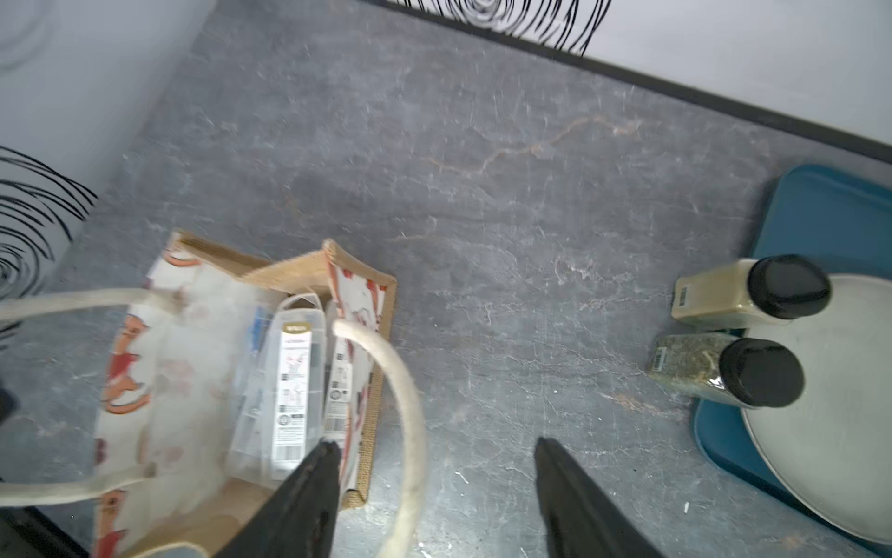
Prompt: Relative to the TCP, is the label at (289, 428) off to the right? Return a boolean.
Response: False

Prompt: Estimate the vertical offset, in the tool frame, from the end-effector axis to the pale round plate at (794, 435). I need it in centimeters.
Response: Move 15.1 centimeters down.

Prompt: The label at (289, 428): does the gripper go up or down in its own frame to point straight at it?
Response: Move down.

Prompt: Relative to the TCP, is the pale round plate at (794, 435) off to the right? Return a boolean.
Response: True

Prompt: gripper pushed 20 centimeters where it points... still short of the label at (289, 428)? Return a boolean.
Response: False

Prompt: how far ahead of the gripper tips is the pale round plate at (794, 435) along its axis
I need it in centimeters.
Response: Estimated 12.9 centimeters.

